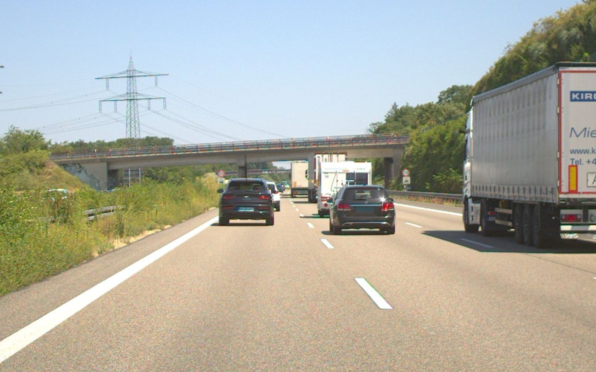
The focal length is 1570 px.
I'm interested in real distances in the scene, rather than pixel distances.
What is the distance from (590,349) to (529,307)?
15.4ft

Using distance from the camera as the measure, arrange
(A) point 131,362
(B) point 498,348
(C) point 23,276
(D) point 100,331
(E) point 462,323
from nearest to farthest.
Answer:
(A) point 131,362, (B) point 498,348, (D) point 100,331, (E) point 462,323, (C) point 23,276

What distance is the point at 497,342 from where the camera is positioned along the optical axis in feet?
49.7

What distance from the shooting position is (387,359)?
44.7ft

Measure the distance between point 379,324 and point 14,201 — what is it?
1136cm

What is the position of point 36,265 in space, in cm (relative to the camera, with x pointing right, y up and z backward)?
(-392, -118, -2349)

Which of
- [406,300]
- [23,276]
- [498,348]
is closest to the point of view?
[498,348]

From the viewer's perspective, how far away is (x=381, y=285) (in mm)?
23272

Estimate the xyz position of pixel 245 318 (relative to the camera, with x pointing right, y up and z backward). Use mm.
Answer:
(-589, -1479, -17632)

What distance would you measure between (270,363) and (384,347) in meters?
1.66

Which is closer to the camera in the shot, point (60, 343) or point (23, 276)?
point (60, 343)

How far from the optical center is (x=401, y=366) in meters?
13.1

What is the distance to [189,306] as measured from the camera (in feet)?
62.6

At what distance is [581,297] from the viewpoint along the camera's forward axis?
829 inches

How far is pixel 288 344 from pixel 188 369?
2045 mm

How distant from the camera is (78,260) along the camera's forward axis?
2713 centimetres

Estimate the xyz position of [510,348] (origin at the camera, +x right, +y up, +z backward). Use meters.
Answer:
(1.97, -1.50, -14.62)

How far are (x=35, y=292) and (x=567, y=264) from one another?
11.3 metres

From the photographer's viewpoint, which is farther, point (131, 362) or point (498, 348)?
point (498, 348)

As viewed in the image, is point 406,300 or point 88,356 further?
point 406,300

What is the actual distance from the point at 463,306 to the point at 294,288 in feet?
13.2

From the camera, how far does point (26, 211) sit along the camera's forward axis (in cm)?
2717

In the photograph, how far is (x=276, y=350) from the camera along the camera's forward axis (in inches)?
563
